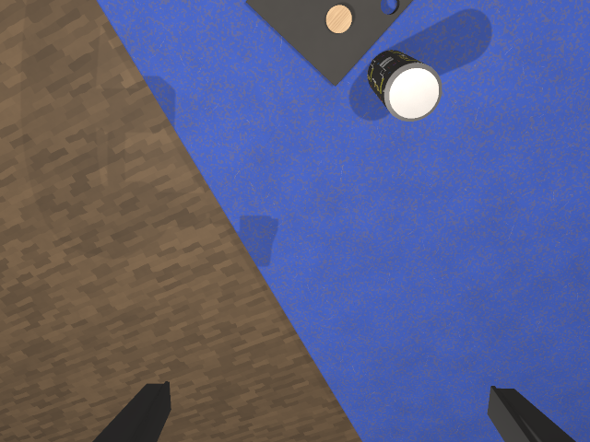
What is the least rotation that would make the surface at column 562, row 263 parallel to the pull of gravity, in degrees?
90
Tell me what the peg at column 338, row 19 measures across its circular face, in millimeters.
28
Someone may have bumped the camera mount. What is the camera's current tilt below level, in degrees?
64
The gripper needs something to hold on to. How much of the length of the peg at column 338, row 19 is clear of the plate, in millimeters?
8
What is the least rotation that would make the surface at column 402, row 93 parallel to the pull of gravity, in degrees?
90
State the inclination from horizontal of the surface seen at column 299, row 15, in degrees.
0
